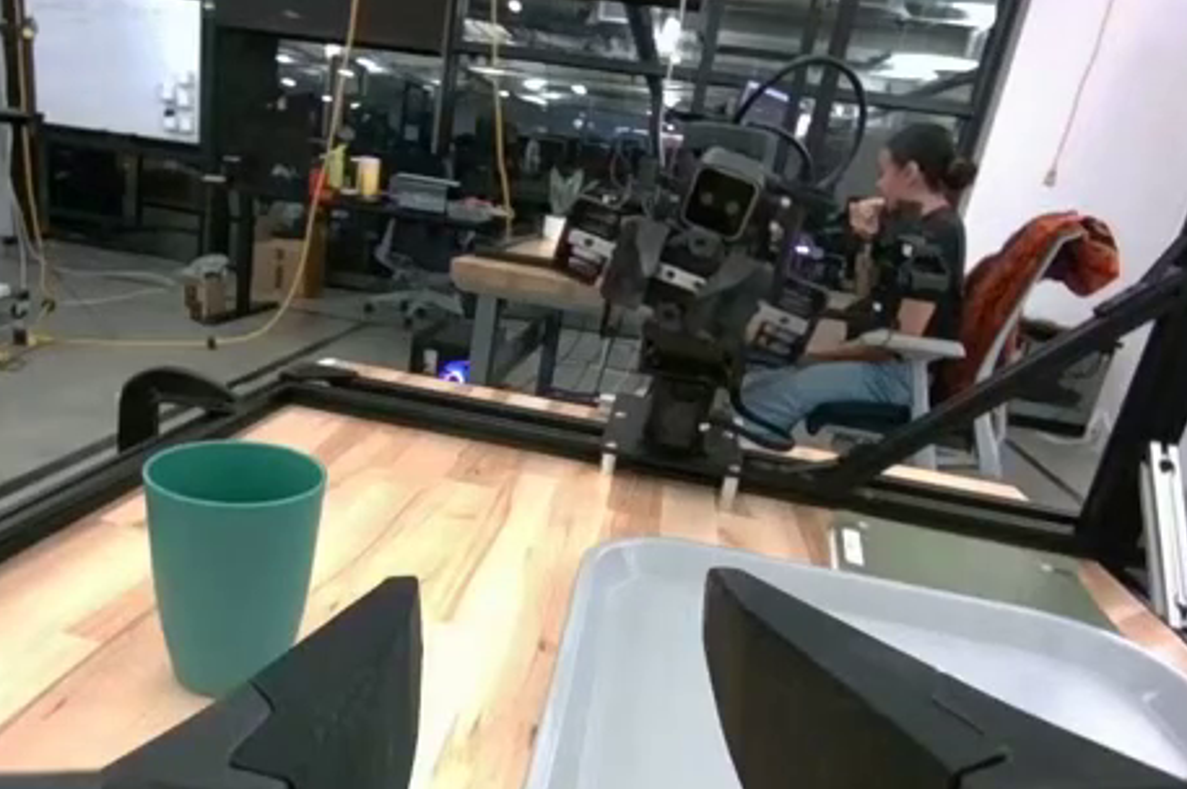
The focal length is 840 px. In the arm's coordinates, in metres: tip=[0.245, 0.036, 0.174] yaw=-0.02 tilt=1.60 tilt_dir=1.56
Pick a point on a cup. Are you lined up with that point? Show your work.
Cup: pixel (263, 533)
Spot straight below the gripper: below the picture
Offset right in the picture ≈ -0.090 m
Offset up in the picture ≈ 0.227 m
Picture right, in the arm's axes = (cos(yaw), sin(yaw)) = (cos(-0.02), sin(-0.02)) = (1.000, -0.020)
Picture up, in the arm's axes = (-sin(yaw), cos(yaw)) = (0.020, 1.000)
Move = offset right × picture right + offset up × picture up = -0.090 × (1.000, -0.020) + 0.227 × (0.020, 1.000) = (-0.085, 0.229) m
Goal = tip + move = (0.245, 0.036) + (-0.085, 0.229) = (0.160, 0.265) m
Length of the move = √((-0.085)² + 0.229²) = 0.244 m
Lined up (within 0.02 m)? 0.244 ≥ 0.02, so no
